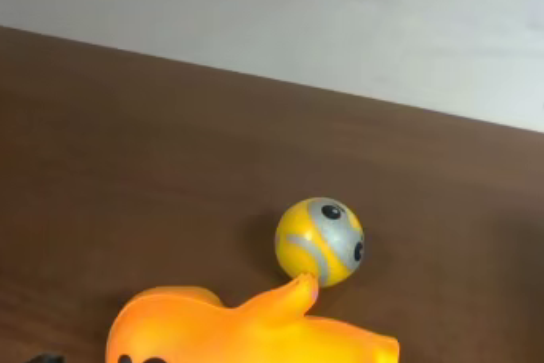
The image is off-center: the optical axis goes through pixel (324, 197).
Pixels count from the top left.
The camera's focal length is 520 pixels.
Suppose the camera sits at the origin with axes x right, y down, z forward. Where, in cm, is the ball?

(-0.3, 2.1, 30.7)

